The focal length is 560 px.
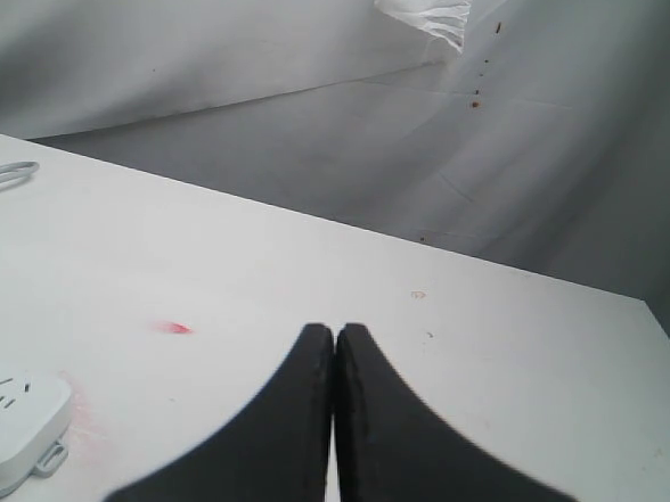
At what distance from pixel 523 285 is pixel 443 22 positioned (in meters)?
0.429

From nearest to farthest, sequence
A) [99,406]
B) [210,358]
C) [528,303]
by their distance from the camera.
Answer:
[99,406] < [210,358] < [528,303]

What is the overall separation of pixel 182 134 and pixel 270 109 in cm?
16.6

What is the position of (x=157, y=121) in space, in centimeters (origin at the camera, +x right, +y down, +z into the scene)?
(-31.1, -22.8, 98.0)

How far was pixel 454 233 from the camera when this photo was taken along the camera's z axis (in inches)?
40.84

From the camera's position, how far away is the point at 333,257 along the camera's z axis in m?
0.624

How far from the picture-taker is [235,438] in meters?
0.072

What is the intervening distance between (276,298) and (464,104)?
1.837 feet

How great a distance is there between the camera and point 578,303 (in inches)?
25.66

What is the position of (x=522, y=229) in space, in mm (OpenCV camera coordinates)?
(336, -39, 1015)

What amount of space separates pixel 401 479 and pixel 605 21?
95.4 cm

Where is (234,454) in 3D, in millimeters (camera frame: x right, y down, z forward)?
(-12, 24, 67)

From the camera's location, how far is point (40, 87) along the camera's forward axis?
0.941 meters

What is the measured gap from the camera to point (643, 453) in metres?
0.446

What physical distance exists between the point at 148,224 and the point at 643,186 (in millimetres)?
797

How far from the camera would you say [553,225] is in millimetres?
1004

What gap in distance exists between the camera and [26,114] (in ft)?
3.159

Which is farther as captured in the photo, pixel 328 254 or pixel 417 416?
pixel 328 254

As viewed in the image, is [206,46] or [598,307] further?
[206,46]

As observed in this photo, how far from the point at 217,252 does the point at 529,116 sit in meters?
0.599

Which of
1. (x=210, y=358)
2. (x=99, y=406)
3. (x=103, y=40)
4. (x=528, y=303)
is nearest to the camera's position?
(x=99, y=406)

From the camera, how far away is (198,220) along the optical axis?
63.5 cm

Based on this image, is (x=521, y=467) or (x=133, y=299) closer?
(x=521, y=467)
